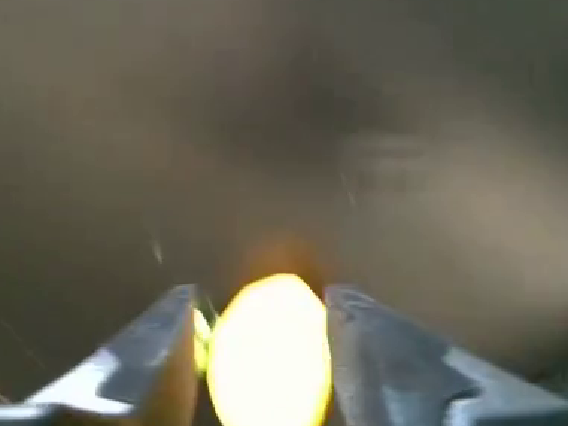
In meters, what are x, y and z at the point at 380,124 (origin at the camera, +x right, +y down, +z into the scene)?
(0.041, -0.038, 0.218)

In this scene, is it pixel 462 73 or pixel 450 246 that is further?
pixel 450 246

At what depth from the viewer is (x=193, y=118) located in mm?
220

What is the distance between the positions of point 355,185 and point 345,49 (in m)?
0.059

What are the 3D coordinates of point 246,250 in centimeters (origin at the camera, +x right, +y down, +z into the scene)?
(-1.9, 1.9, 23.8)

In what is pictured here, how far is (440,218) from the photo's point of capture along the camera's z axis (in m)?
0.229

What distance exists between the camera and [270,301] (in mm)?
213

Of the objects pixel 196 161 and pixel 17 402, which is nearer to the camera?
pixel 196 161

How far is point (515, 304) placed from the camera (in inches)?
9.46

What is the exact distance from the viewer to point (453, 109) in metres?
0.215

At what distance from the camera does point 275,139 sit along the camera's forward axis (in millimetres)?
221

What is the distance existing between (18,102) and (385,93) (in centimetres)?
17.0

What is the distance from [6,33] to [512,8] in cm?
21.7

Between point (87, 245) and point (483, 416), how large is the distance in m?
0.223

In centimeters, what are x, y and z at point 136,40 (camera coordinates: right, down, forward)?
(-6.6, -7.7, 21.0)

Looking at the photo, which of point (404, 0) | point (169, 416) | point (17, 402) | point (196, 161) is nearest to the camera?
point (169, 416)

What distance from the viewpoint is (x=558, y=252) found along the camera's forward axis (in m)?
0.232

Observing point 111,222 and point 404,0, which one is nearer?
point 404,0

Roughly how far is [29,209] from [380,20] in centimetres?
19.0

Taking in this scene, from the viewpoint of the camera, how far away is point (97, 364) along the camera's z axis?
2.60 inches

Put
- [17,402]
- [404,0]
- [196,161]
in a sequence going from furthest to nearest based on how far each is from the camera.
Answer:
[17,402] → [196,161] → [404,0]

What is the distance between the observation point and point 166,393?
0.069m

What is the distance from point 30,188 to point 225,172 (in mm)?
102
